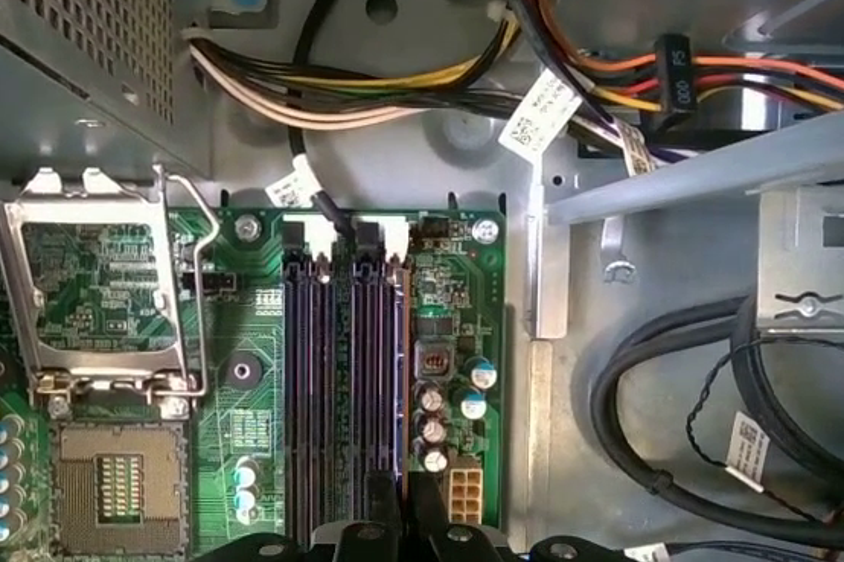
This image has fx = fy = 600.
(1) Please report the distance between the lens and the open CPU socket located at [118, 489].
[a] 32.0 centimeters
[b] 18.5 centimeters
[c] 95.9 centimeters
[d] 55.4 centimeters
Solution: b
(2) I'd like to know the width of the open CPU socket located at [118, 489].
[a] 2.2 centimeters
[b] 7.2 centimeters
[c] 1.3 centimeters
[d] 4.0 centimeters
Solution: d
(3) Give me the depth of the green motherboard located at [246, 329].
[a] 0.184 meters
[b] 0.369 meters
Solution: a
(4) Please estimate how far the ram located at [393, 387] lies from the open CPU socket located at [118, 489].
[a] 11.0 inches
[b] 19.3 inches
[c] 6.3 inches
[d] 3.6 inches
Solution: d
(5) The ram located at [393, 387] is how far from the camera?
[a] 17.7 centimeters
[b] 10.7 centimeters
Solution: a
